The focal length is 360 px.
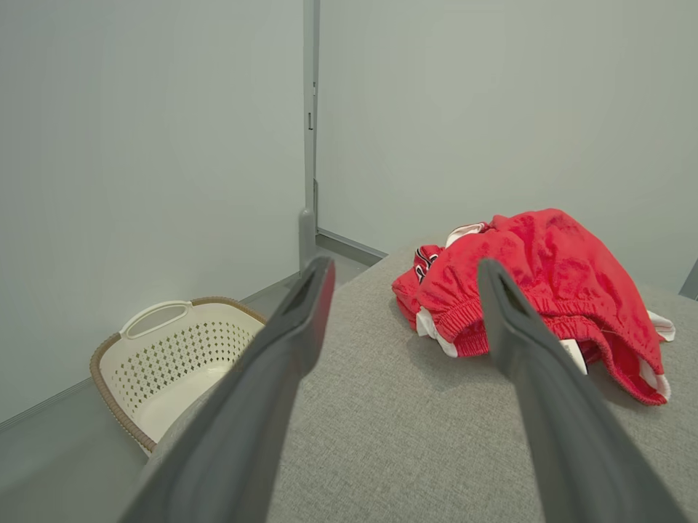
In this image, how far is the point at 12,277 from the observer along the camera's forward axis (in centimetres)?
47.5

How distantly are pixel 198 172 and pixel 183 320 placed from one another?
0.860 feet

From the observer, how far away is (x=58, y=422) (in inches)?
24.51

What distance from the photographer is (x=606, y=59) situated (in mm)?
567

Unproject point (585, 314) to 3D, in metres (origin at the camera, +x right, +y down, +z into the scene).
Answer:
(0.176, 0.040, 0.245)

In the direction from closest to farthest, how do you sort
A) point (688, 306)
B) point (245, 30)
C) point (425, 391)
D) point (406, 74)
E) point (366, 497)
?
point (366, 497) → point (425, 391) → point (688, 306) → point (245, 30) → point (406, 74)

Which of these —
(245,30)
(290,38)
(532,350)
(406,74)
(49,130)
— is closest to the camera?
(532,350)

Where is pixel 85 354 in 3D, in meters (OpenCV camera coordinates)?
(-0.400, 0.142, 0.584)

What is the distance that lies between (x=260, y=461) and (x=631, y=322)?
304mm

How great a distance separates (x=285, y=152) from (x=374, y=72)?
334mm

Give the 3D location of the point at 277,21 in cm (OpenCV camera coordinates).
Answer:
(-12.3, -41.4, 60.9)

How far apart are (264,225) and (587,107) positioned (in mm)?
683

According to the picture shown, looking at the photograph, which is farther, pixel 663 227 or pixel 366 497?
pixel 663 227

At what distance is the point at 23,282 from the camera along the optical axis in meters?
0.49

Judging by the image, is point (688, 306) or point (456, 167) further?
point (456, 167)

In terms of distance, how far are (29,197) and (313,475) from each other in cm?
47.8

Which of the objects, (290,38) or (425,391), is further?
(290,38)

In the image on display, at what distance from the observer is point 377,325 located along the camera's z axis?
33.1cm

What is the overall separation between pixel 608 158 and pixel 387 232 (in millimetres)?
565

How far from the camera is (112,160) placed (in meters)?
0.51

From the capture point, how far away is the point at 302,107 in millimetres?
721

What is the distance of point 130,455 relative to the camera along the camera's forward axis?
0.60 metres

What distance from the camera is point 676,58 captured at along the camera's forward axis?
0.50 meters
